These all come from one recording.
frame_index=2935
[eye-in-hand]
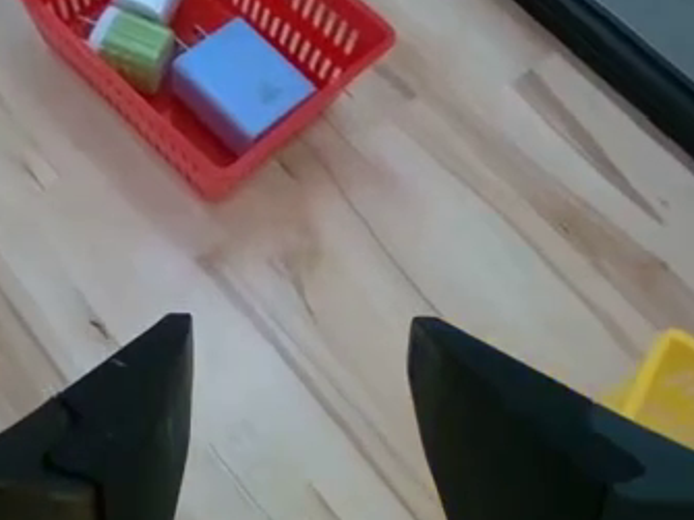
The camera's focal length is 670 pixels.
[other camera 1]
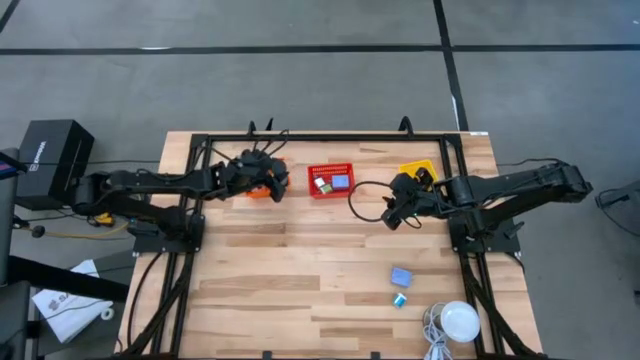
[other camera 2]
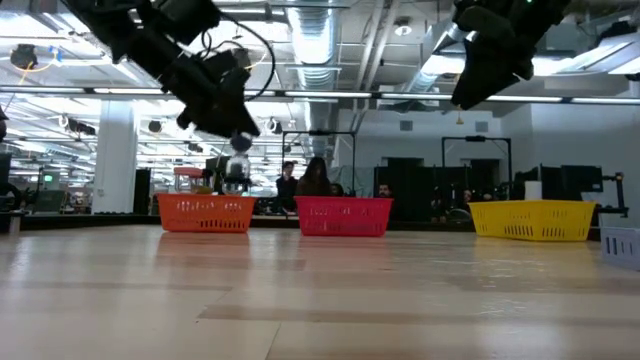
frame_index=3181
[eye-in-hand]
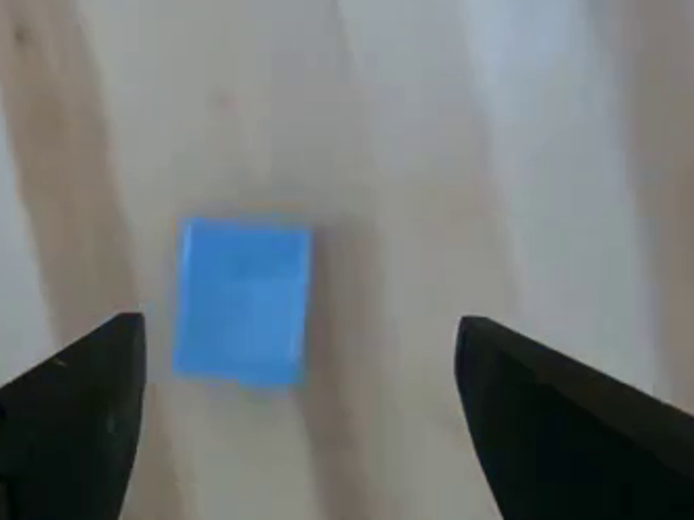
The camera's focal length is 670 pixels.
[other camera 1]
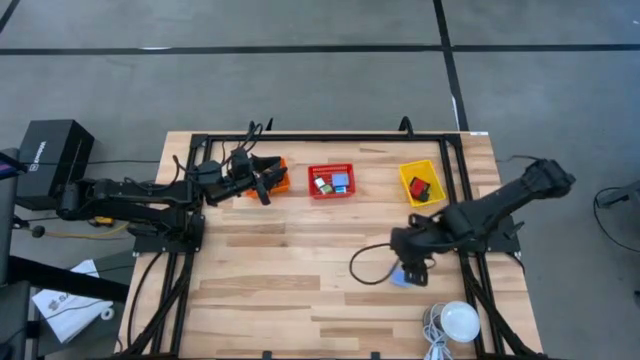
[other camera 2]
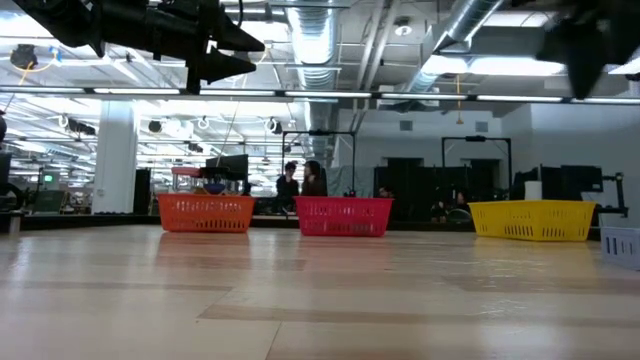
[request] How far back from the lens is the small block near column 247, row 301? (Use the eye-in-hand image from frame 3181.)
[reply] ~227 millimeters.
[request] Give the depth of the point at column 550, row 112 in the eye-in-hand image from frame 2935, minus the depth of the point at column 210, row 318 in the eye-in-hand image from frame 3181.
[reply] 155 millimeters.
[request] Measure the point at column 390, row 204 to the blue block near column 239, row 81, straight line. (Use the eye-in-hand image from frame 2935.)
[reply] ~95 millimeters.
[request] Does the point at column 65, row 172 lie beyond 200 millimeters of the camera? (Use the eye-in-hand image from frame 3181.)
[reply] Yes.
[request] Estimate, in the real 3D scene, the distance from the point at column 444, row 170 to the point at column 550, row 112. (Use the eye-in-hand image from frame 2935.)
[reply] ~76 millimeters.
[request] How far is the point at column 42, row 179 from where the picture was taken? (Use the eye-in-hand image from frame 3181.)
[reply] ~244 millimeters.
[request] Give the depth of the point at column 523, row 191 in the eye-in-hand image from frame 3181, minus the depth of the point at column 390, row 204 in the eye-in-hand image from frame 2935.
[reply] -87 millimeters.
